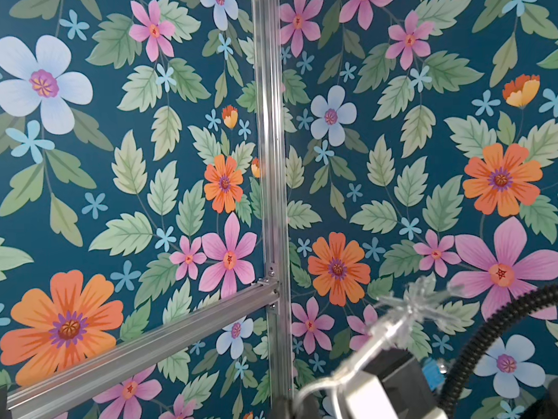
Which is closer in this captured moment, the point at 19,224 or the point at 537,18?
the point at 19,224

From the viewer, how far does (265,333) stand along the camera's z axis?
2.193ft

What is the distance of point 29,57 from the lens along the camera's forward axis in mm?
356

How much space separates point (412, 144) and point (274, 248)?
293 mm

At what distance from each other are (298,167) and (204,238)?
20.4 cm

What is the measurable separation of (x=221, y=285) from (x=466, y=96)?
17.31 inches

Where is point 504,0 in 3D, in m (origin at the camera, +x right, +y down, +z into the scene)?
(0.275, -0.238, 0.414)

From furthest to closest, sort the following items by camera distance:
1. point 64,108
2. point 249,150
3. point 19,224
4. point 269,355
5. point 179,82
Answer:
1. point 269,355
2. point 249,150
3. point 179,82
4. point 64,108
5. point 19,224

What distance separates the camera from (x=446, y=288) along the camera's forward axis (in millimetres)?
499

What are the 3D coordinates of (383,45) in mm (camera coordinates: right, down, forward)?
(154, -225, 510)

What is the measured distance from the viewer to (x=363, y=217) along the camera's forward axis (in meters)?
0.565

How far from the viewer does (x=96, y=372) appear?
39.4 cm

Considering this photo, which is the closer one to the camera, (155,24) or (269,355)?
(155,24)

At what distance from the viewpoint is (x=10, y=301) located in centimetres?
35.3

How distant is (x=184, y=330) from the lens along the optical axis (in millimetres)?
481

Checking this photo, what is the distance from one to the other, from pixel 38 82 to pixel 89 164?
0.281ft

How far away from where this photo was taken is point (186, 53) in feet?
1.631
